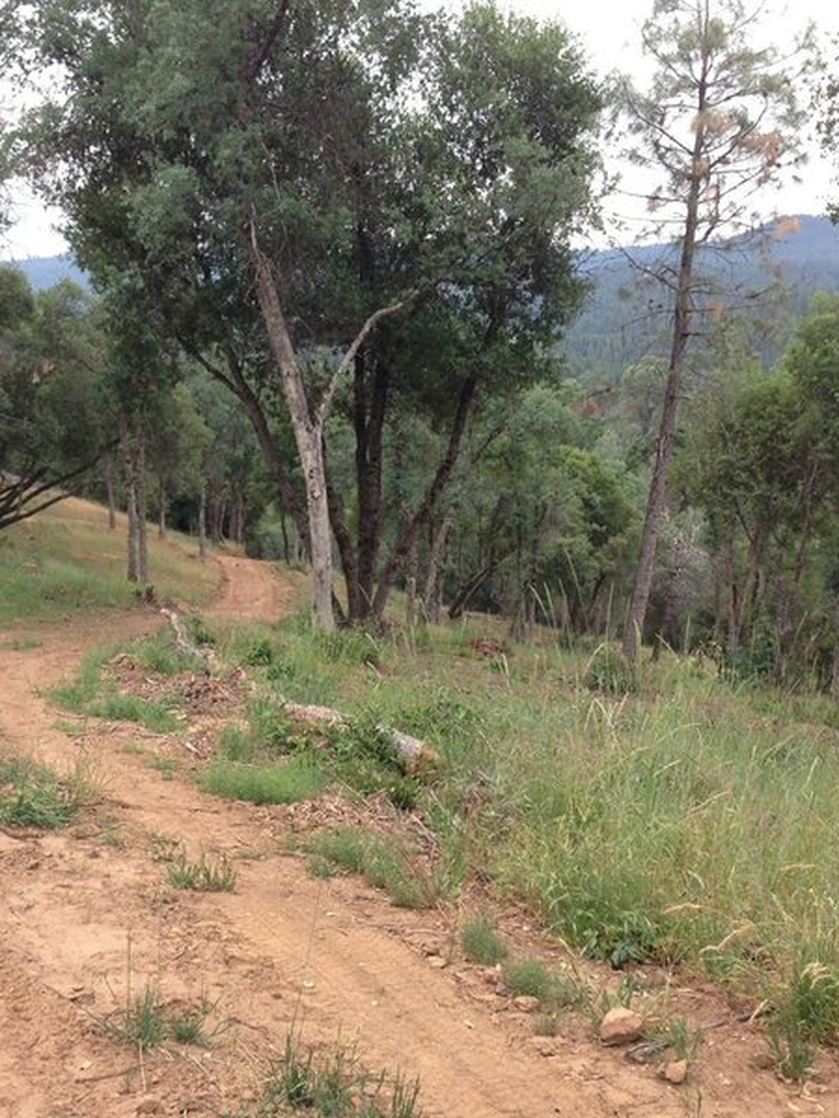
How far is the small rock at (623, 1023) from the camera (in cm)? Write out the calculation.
Edge pixels: (598, 1025), (643, 1025)
True span ≈ 16.0 cm
Span in pixels = 643 − 598 = 45 px
Focal length ≈ 980 px
Depth = focal length × true span / span in pixels = 980 × 16.0 / 45 = 348.4 cm
